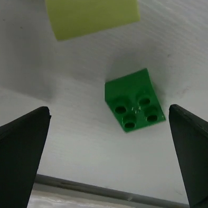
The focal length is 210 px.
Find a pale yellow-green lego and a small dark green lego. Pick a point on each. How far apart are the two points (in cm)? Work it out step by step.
Pale yellow-green lego: at (91, 5), depth: about 7.3 cm
Small dark green lego: at (135, 100), depth: about 13.3 cm
Gap across the image: about 4.4 cm
Depth gap = 13.3 - 7.3 = 6.0 cm
Distance = sqrt(gap across the image^2 + depth gap^2) = sqrt(4.4^2 + 6.0^2) = 7.4 cm
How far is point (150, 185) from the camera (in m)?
0.242
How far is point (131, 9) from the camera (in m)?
0.073
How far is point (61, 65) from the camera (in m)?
0.138
